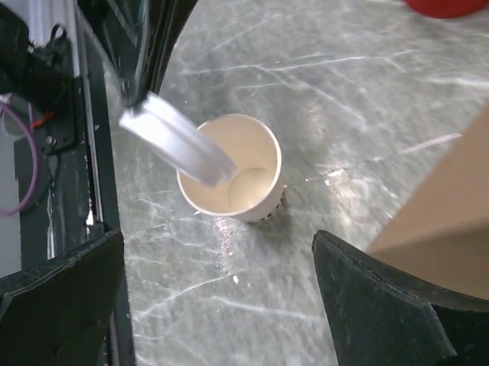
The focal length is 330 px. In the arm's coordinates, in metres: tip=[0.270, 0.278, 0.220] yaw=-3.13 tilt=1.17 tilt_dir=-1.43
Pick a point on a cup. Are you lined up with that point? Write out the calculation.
Cup: at (254, 185)
Spot straight below the gripper: (285, 267)
Gap right in the image ≈ -0.030 m
Gap up in the image ≈ 0.091 m
Image right, in the arm's axes = (cos(yaw), sin(yaw)) = (cos(-3.13), sin(-3.13)) = (-1.000, -0.012)
Image up, in the arm's axes = (-sin(yaw), cos(yaw)) = (0.012, -1.000)
Move = gap right × image right + gap up × image up = -0.030 × (-1.000, -0.012) + 0.091 × (0.012, -1.000) = (0.031, -0.091) m
New position = tip + move = (0.270, 0.278) + (0.031, -0.091) = (0.301, 0.187) m
Length of the move = √(0.031² + (-0.091)²) = 0.096 m
Lined up (within 0.02 m)? 0.096 ≥ 0.02, so no
